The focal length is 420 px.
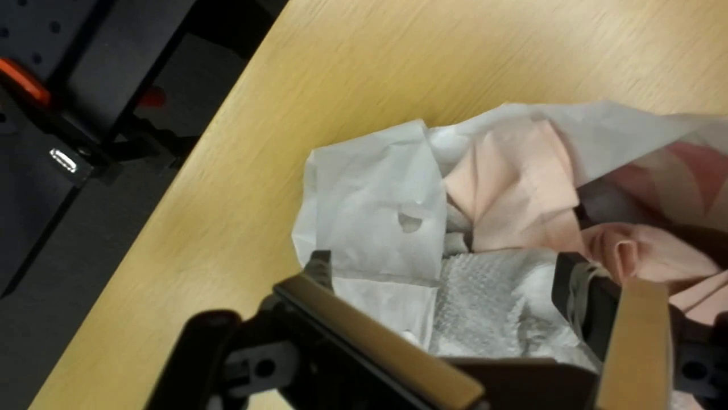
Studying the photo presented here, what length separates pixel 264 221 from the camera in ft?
1.049

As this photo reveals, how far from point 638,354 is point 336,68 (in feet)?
0.825

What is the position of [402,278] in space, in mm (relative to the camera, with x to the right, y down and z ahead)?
(20, 39, 231)

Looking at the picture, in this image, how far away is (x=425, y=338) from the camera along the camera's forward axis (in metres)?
0.230

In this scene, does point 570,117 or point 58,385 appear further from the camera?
point 58,385

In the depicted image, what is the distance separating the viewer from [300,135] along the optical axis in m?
0.303

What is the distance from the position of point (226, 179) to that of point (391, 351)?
25.7 centimetres

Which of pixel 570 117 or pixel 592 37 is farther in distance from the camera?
pixel 592 37

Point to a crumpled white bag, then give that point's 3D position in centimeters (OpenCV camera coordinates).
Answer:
(381, 205), at (0.9, -0.1, 24.8)

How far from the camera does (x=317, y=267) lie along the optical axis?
0.136 m

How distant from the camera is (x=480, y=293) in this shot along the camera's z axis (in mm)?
230

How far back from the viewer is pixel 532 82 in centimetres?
28.5

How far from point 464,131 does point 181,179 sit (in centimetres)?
21.0

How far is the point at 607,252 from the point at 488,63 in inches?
5.63

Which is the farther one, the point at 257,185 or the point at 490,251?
the point at 257,185

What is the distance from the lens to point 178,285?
0.337m

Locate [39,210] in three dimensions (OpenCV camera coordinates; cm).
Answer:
(-24.0, 0.2, 30.7)

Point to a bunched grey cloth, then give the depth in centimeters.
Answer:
(483, 302), 22.8 centimeters

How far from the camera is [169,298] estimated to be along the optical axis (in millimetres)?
340
